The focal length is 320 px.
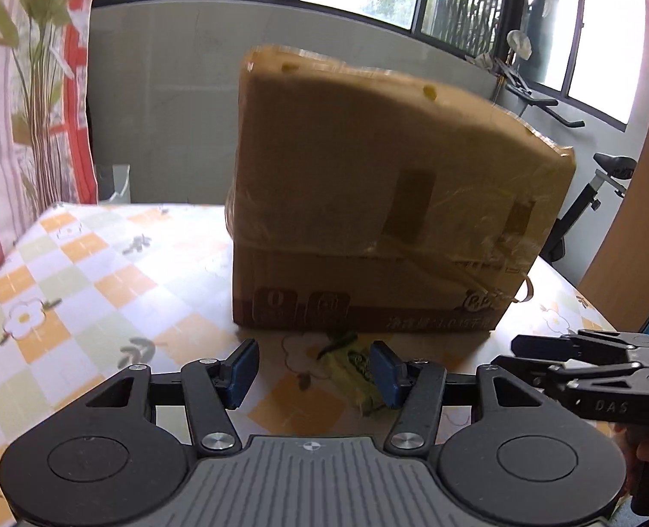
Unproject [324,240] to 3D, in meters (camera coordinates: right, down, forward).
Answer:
(0.000, -0.015, 0.212)

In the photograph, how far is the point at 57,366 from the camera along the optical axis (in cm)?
18.2

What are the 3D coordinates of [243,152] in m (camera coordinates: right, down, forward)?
(-0.047, -0.066, 0.179)

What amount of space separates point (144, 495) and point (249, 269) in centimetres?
19.0

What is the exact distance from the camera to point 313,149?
17.5 centimetres

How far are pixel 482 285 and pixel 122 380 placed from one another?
0.271m

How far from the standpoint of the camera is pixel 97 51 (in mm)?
827

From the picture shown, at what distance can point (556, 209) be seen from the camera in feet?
0.733

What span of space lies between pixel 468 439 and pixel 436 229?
0.177m

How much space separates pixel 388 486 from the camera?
0.154ft

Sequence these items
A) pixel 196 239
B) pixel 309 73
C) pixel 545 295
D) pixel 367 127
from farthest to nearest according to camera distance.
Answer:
pixel 545 295
pixel 196 239
pixel 367 127
pixel 309 73

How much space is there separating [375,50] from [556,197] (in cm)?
145.9

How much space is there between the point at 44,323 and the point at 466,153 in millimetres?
372

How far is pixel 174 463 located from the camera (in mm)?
49

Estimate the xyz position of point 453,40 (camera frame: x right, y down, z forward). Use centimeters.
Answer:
(81.5, -139.0, 152.5)

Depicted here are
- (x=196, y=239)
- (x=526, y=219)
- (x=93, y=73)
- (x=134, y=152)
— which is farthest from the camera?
(x=134, y=152)

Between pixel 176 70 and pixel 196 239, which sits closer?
pixel 196 239

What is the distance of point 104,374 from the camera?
0.637ft

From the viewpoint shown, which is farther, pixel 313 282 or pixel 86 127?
pixel 86 127

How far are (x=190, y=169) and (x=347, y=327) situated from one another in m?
1.313

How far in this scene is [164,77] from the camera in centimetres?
103.5

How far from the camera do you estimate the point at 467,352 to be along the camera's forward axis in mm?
287

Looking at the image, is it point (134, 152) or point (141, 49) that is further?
point (134, 152)
